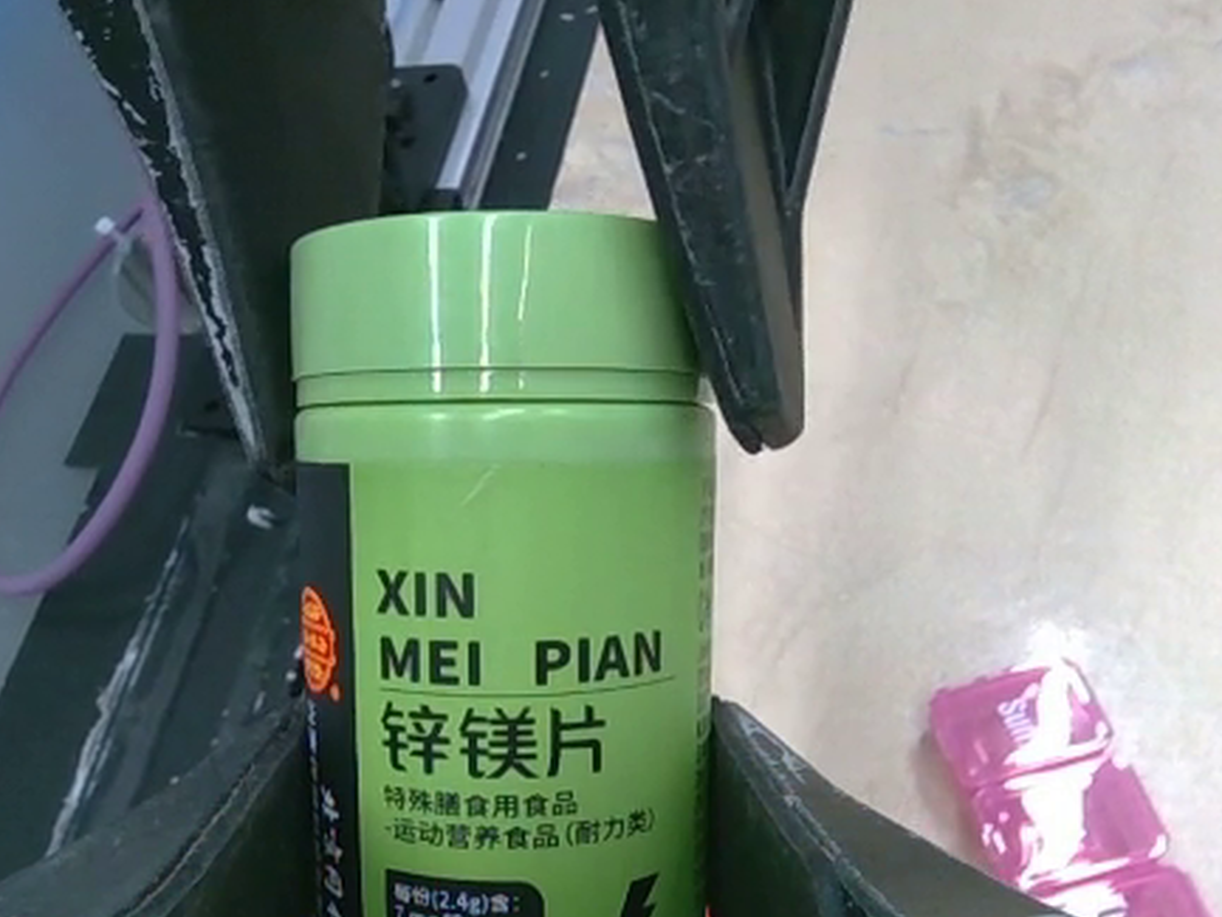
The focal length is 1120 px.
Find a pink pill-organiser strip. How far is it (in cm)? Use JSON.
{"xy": [1071, 828], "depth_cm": 26.8}
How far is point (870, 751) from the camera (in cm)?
31.2
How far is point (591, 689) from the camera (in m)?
0.112
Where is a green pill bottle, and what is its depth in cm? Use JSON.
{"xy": [506, 441], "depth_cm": 10.9}
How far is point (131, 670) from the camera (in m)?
0.379
